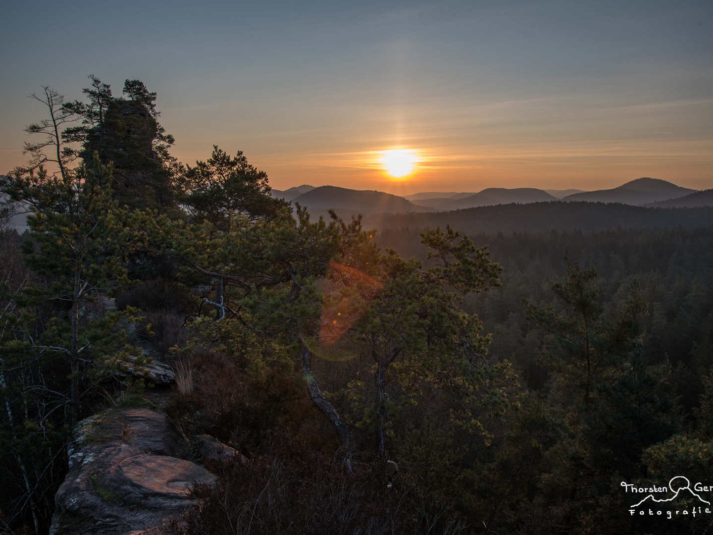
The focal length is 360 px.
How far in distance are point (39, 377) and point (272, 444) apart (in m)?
7.40

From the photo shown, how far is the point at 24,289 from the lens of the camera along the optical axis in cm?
653

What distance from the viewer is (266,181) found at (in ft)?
64.0

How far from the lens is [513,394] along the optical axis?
7.93 metres

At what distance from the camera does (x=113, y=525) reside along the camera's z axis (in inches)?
162

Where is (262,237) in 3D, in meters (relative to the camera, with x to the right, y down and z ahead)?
(-1.95, -0.62, 7.37)

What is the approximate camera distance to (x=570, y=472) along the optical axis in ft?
40.4

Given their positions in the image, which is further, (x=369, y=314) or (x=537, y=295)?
(x=537, y=295)

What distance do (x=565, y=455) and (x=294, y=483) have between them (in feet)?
39.0

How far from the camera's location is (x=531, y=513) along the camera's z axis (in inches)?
476

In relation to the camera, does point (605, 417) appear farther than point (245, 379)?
Yes

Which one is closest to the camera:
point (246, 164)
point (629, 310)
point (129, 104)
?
point (629, 310)

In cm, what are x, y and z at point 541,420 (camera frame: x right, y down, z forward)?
(796, 659, 1529)

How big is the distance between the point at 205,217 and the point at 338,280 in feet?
43.1

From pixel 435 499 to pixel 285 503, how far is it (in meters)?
3.09

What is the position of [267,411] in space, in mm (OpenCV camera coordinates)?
(-1801, 2914, 7171)

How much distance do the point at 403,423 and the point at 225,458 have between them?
15192 mm

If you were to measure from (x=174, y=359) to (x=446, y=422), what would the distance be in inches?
624

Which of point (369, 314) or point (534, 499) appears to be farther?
point (534, 499)

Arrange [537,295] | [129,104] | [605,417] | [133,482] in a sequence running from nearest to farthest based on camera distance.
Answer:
[133,482] → [605,417] → [129,104] → [537,295]

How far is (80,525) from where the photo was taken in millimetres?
4156

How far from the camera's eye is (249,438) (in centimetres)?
637

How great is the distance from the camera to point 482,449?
19.1 metres
